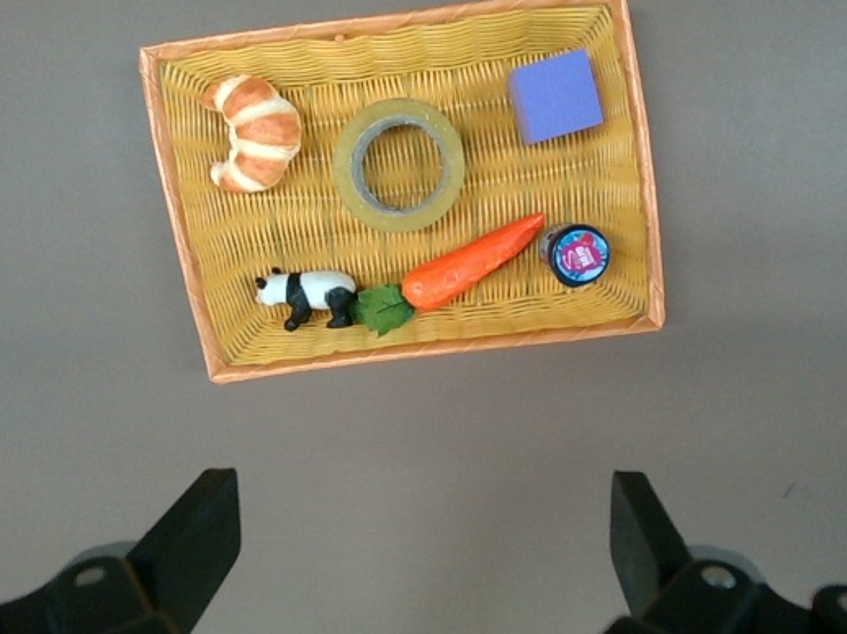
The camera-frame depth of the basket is 549 millimetres.
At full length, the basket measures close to 396 millimetres.
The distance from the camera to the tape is 520 millimetres.
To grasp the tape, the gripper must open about 110 millimetres.
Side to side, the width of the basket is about 279 millimetres.
